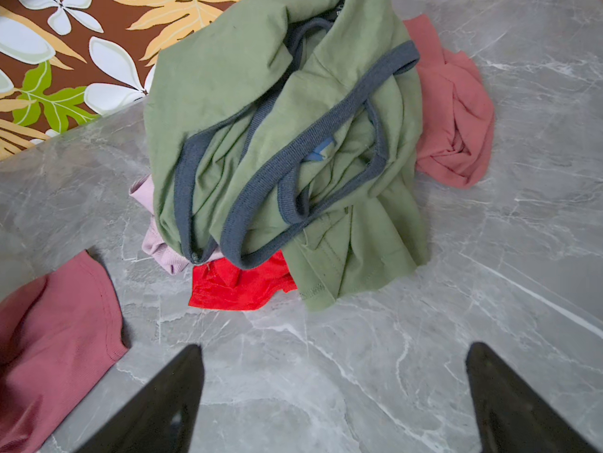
<question>What's the depth of the sage green garment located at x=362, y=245 in this frame (cm)? Digits only.</question>
<answer>26.9</answer>
<question>sideways offset the sage green garment vs gripper
(Unit: cm) Digits only. Use signs: + is left.</question>
<answer>-2.9</answer>
